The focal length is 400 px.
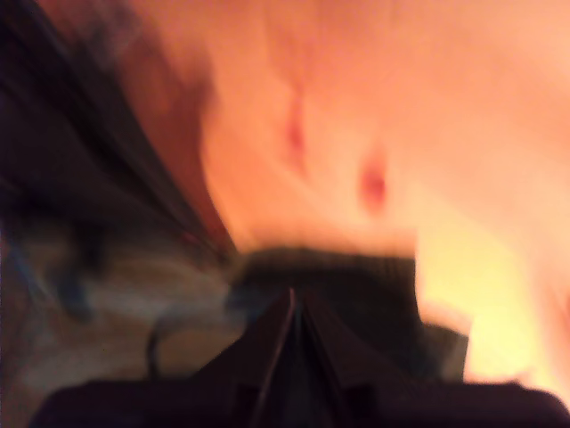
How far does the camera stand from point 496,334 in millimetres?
195

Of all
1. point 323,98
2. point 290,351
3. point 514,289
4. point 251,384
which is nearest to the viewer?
point 251,384

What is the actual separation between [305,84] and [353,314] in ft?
0.485

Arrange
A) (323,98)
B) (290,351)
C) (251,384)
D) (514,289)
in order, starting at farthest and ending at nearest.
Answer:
(323,98) → (514,289) → (290,351) → (251,384)

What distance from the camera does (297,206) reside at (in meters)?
0.237

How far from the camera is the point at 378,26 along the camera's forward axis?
0.863 feet

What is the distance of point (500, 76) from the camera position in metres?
0.234

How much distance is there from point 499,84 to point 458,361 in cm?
15.5

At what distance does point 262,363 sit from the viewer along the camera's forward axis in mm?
85

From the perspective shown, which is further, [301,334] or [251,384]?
[301,334]

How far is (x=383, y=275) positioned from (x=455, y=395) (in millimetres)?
161

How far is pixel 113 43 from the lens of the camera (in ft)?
1.024

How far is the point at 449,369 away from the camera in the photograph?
7.58 inches

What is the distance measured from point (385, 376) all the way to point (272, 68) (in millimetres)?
234

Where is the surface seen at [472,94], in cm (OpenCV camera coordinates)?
(10.5, -6.9, 23.5)

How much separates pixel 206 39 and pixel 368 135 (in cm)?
14.3

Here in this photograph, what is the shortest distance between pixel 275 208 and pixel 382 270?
0.071m

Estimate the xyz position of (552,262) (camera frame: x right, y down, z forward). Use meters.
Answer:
(0.128, 0.024, 0.200)

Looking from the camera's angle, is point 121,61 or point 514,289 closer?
point 514,289

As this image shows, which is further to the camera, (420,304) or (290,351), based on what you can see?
(420,304)

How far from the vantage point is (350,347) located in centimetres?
9.1

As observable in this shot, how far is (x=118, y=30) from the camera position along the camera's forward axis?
0.315m

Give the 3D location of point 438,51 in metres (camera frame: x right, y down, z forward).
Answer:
(0.090, -0.099, 0.248)
